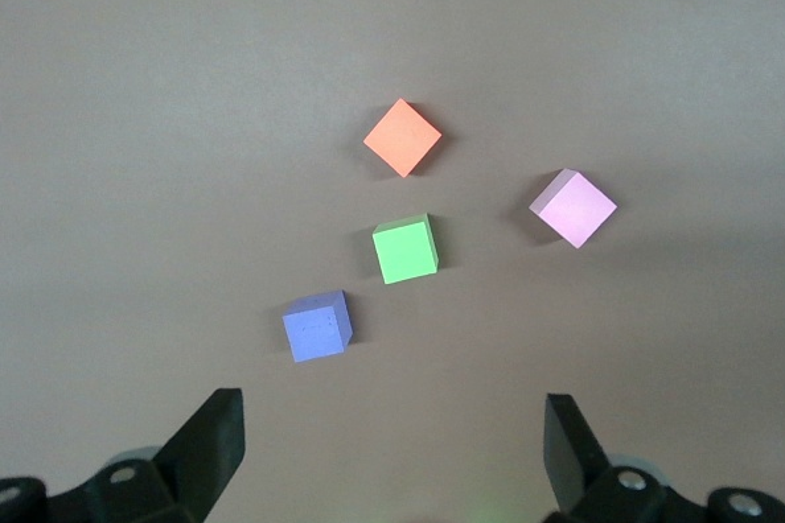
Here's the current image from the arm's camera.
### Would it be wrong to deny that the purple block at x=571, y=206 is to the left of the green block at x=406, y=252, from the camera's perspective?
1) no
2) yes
1

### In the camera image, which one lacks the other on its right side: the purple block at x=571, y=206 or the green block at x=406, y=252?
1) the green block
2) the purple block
2

